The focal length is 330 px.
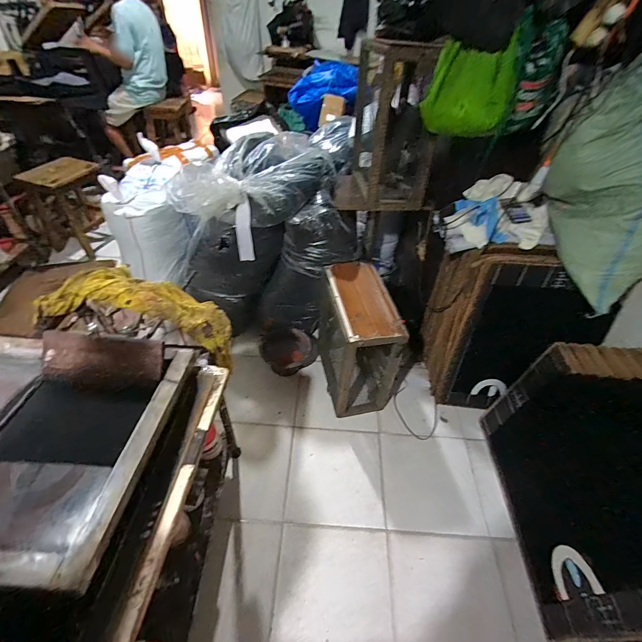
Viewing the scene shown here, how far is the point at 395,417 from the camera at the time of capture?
65.99 inches

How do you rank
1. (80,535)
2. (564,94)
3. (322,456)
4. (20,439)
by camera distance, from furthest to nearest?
(322,456)
(564,94)
(20,439)
(80,535)

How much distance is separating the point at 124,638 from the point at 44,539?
0.200 m

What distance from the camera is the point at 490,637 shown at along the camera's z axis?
1089 mm

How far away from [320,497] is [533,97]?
1.650 metres

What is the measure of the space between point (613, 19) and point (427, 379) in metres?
1.466

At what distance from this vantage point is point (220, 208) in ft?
4.899

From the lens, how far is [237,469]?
1.440m

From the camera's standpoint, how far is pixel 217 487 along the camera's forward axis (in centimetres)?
121.7

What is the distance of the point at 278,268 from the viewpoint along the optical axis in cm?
170.0

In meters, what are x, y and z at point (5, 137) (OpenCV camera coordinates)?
(-1.903, -1.110, 2.020)

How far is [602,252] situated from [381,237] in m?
1.199

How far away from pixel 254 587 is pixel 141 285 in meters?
1.080

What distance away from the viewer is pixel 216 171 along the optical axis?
5.044 ft

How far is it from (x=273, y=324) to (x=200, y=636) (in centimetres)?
126.6

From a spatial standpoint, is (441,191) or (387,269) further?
(387,269)

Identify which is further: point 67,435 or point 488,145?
point 488,145

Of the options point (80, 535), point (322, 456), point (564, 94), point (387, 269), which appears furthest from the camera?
point (387, 269)

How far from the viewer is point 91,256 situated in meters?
2.353

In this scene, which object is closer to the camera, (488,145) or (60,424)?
(60,424)

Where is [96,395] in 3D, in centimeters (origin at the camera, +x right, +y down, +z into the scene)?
(-49.8, 16.4, 74.2)

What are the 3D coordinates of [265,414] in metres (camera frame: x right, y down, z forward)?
(-0.284, 0.472, 1.698)

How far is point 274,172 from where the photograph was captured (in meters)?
1.453
